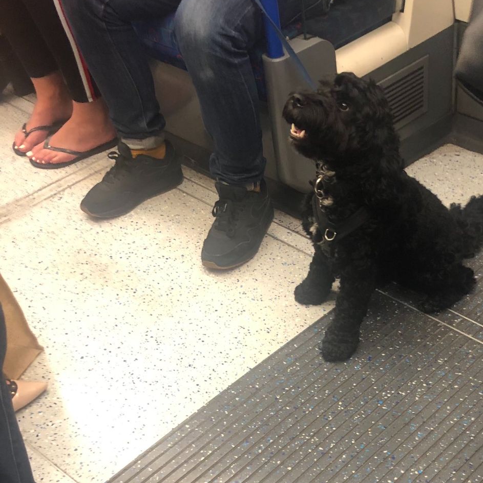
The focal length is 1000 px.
Using depth, how far is the blue leash at (257,2) from the black flip flop at (74,154)? That's roughly 2.8ft.
Could you estimate how far the dark grey sneaker at (132,183) is from the camera? That's 8.6ft.
farther from camera: the blue leash or the black flip flop at (74,154)? The black flip flop sits farther back.
Length of the black flip flop at (74,154) (longest side)? close to 0.8ft
How long is the dark grey sneaker at (132,183) from one end to the other? That's around 0.9ft.
